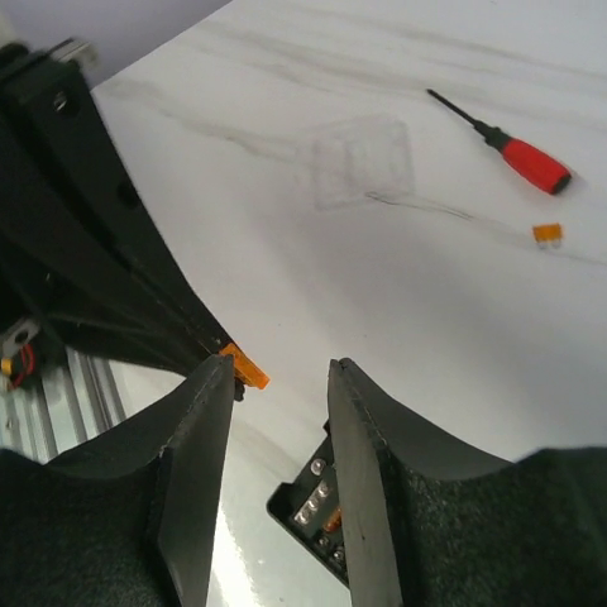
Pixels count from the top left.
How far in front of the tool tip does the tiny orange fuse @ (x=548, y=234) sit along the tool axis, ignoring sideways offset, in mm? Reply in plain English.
197 millimetres in the pointing direction.
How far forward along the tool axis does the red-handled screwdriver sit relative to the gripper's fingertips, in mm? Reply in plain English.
Around 250 millimetres forward.
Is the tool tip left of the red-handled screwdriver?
Yes.
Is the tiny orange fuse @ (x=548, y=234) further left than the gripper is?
No.
